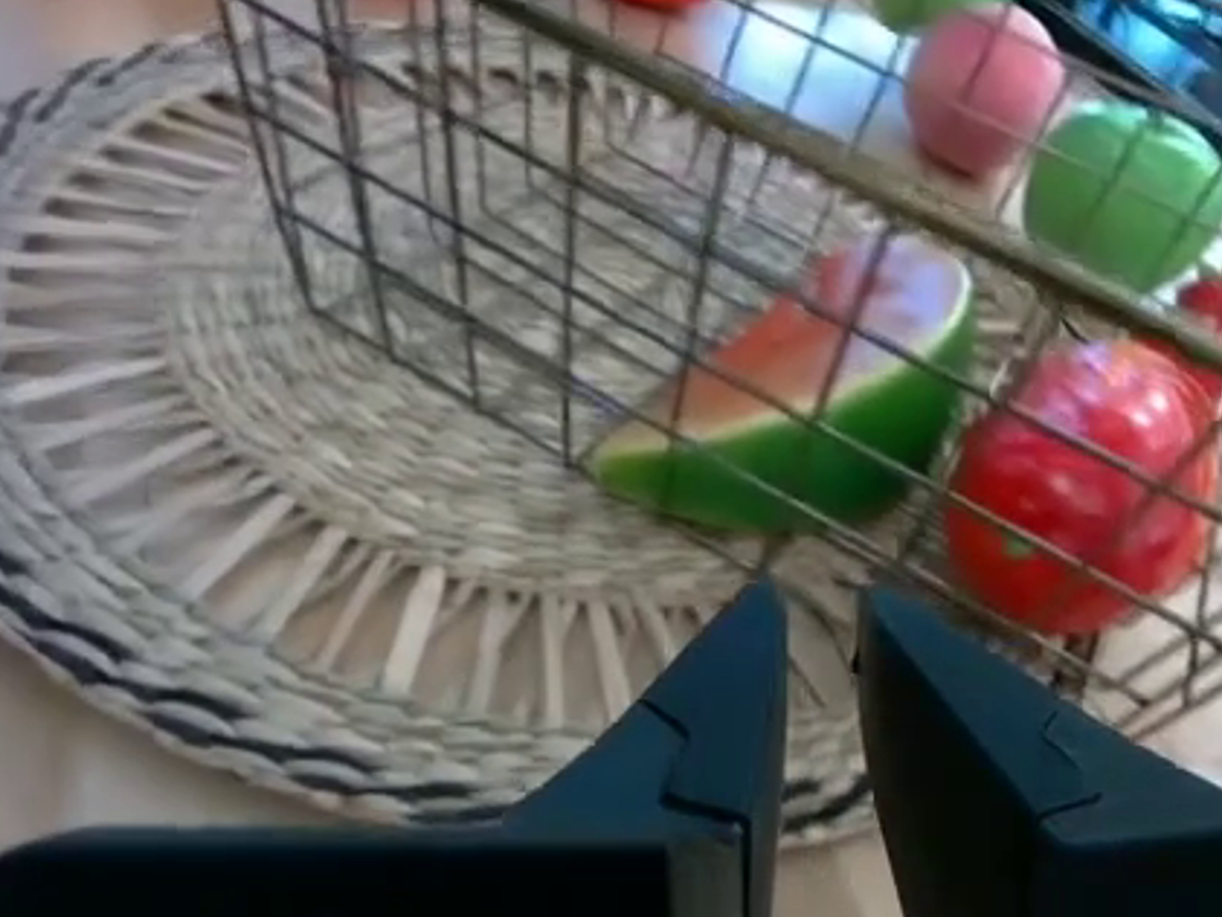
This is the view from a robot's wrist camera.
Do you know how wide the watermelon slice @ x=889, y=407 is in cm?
about 6.8 cm
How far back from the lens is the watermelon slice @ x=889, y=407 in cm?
about 25.2 cm
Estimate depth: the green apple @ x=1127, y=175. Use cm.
about 37.0 cm
